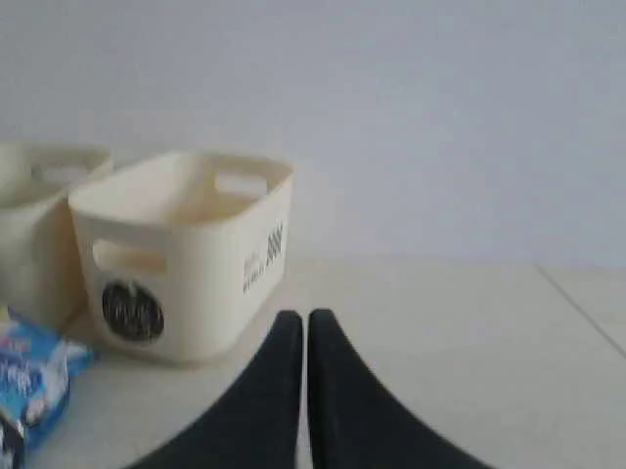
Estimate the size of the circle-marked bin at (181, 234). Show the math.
Real size ≈ 24.0 cm
Edges: (78, 247), (283, 265)
Size in pixels = √((283 - 78)² + (265 - 247)²) = 206 px
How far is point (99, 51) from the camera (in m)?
0.612
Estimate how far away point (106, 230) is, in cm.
43.4
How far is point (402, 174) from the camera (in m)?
0.663
